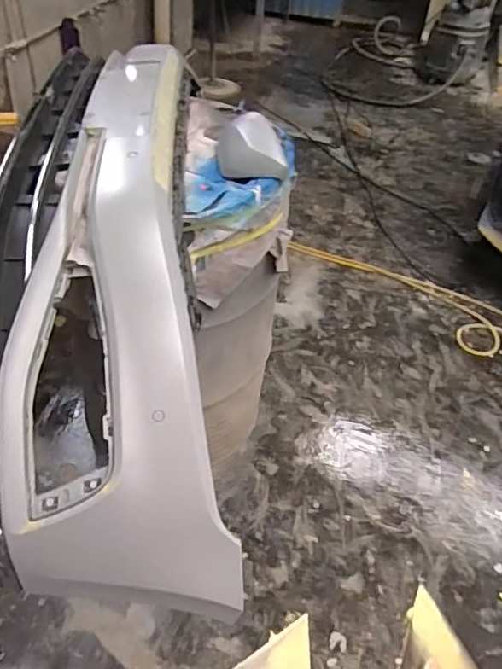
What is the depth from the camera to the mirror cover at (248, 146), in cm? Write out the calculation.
Opposite edges: (215, 150), (283, 150)
Real span across the view ~ 14.6 cm
Span in pixels = 283 - 215 = 68 px
Focal length ~ 560 px
Depth = focal length * real span / span in pixels = 560 * 14.6 / 68 = 120.2 cm
